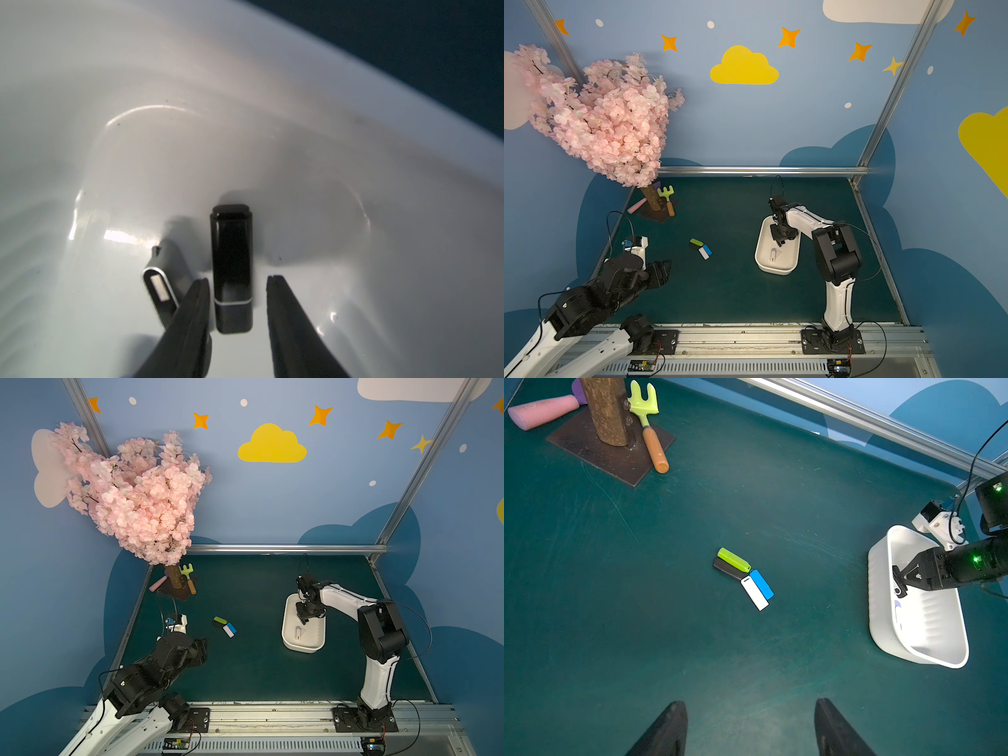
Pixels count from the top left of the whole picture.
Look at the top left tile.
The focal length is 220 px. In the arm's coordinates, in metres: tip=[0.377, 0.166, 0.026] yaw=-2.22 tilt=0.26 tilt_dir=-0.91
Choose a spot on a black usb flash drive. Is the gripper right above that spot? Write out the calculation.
Black usb flash drive: at (232, 255)
Spot straight below the gripper: (234, 297)
Gap right in the picture: about -0.001 m
Gap up in the picture: about 0.022 m
Picture right, in the arm's axes = (cos(yaw), sin(yaw)) = (cos(-2.22), sin(-2.22)) = (-0.605, -0.797)
Picture up, in the arm's axes = (-sin(yaw), cos(yaw)) = (0.797, -0.605)
Move = gap right * picture right + gap up * picture up = -0.001 * (-0.605, -0.797) + 0.022 * (0.797, -0.605) = (0.018, -0.013) m
Goal = tip + move = (0.377, 0.166) + (0.018, -0.013) = (0.395, 0.153) m
Length of the move = sqrt(0.018^2 + (-0.013)^2) = 0.022 m
Lined up (within 0.02 m)? 0.022 >= 0.02, so no
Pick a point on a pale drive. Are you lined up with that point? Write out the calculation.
Pale drive: at (161, 283)
Spot straight below the gripper: (234, 297)
Gap right in the picture: about -0.027 m
Gap up in the picture: about 0.013 m
Picture right, in the arm's axes = (cos(yaw), sin(yaw)) = (cos(-2.22), sin(-2.22)) = (-0.605, -0.797)
Picture up, in the arm's axes = (-sin(yaw), cos(yaw)) = (0.797, -0.605)
Move = gap right * picture right + gap up * picture up = -0.027 * (-0.605, -0.797) + 0.013 * (0.797, -0.605) = (0.027, 0.014) m
Goal = tip + move = (0.377, 0.166) + (0.027, 0.014) = (0.404, 0.180) m
Length of the move = sqrt(0.027^2 + 0.014^2) = 0.030 m
Lined up (within 0.02 m)? 0.030 >= 0.02, so no
